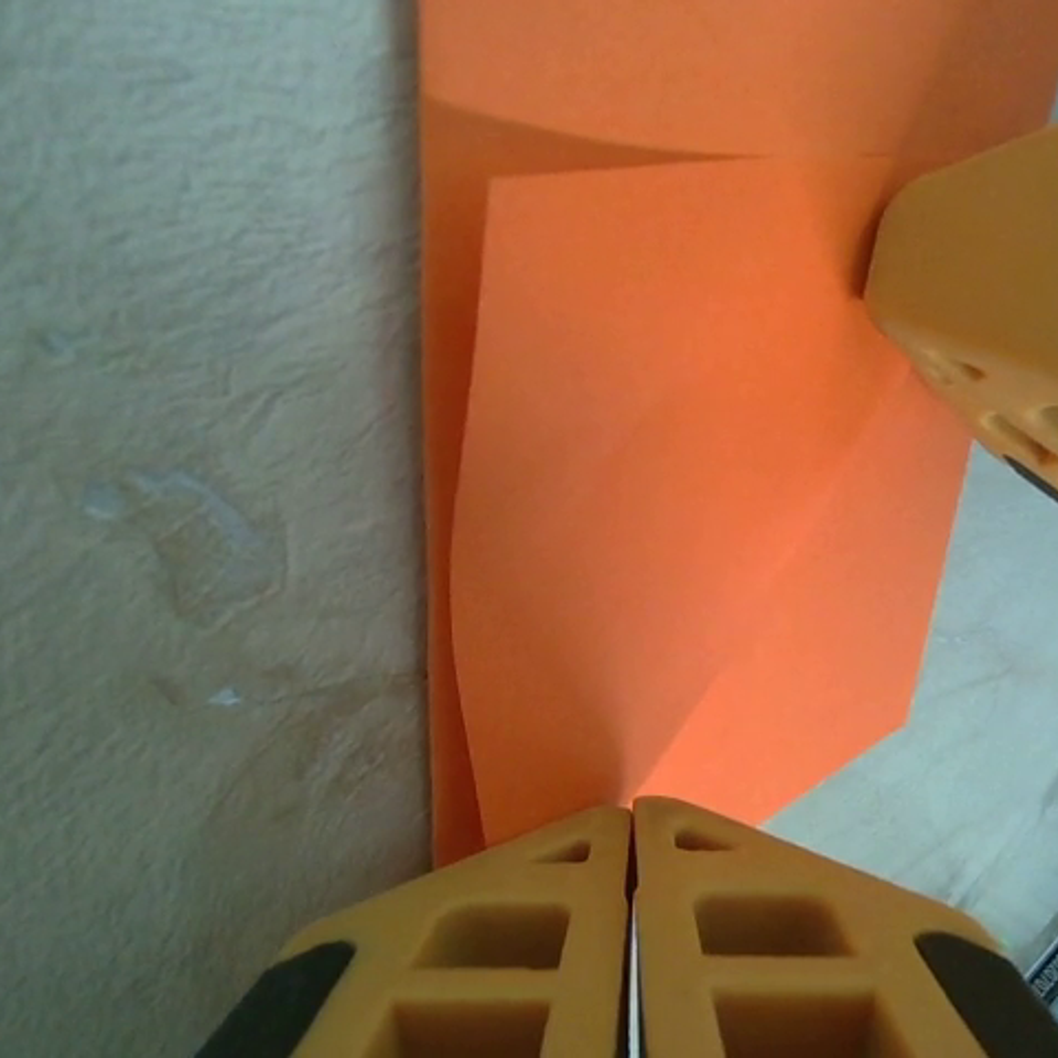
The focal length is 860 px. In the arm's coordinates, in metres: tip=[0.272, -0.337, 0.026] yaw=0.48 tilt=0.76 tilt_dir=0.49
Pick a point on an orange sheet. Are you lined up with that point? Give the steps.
Orange sheet: pixel (695, 479)
Where the gripper would land, going straight down: (584, 803)
Error right in the image ≈ 0.016 m
Error up in the image ≈ 0.036 m
Image right, in the arm's axes = (cos(yaw), sin(yaw)) = (cos(0.48), sin(0.48)) = (0.887, 0.462)
Image up, in the arm's axes = (-sin(yaw), cos(yaw)) = (-0.462, 0.887)
Move = error right · image right + error up · image up = 0.016 · (0.887, 0.462) + 0.036 · (-0.462, 0.887) = (-0.002, 0.039) m
Target = tip + move = (0.272, -0.337) + (-0.002, 0.039) = (0.270, -0.298) m
Distance to move = √((-0.002)² + 0.039²) = 0.039 m
Lined up (within 0.02 m)? 0.039 ≥ 0.02, so no
